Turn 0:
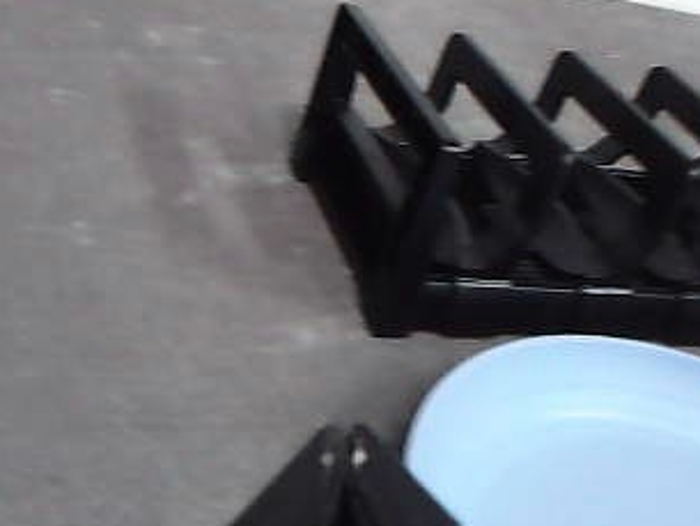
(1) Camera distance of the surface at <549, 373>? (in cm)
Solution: 34.4 cm
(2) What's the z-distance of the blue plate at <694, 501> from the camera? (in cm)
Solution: 33.6 cm
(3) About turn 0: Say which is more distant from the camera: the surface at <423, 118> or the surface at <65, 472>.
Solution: the surface at <423, 118>
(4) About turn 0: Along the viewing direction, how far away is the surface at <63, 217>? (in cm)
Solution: 37.0 cm
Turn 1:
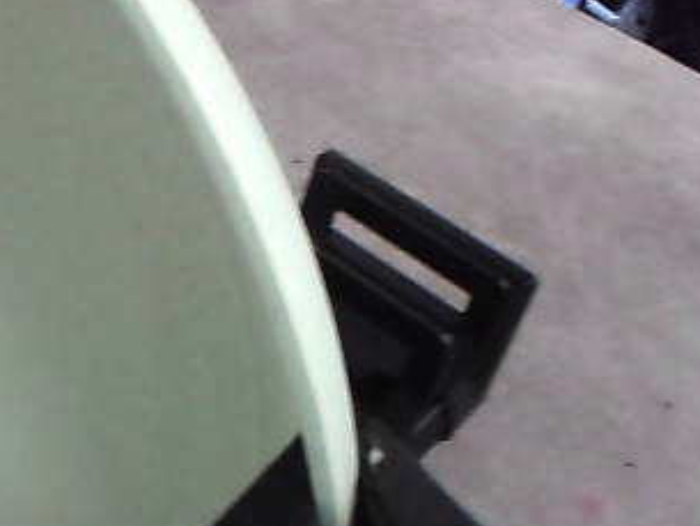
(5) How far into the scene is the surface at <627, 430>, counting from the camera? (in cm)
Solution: 50.8 cm
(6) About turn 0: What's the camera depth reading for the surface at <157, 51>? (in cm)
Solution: 51.1 cm
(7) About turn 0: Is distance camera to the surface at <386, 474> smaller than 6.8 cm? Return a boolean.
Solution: false
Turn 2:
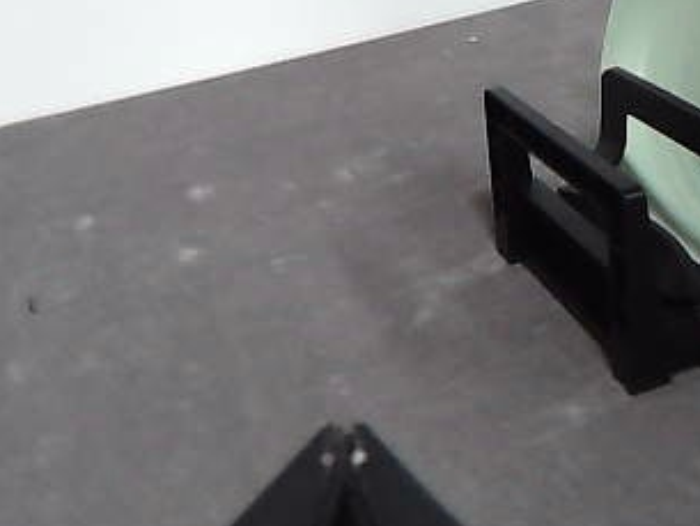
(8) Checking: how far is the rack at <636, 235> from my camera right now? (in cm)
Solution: 34.0 cm
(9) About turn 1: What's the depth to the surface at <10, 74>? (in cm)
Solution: 14.1 cm
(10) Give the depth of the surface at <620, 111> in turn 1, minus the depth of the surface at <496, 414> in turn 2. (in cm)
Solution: 38.4 cm
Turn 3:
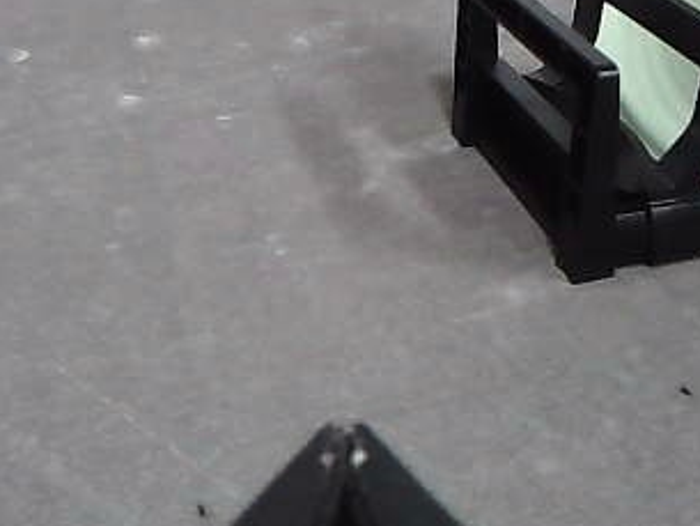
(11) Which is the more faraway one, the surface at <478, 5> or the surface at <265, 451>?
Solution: the surface at <478, 5>
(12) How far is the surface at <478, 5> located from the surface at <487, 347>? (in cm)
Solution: 15.1 cm
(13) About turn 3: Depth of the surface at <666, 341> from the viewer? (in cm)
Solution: 33.0 cm
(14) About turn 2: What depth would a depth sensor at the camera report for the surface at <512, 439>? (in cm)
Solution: 35.4 cm
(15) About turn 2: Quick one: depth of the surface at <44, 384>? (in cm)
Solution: 42.5 cm
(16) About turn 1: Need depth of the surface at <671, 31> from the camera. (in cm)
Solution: 149.0 cm
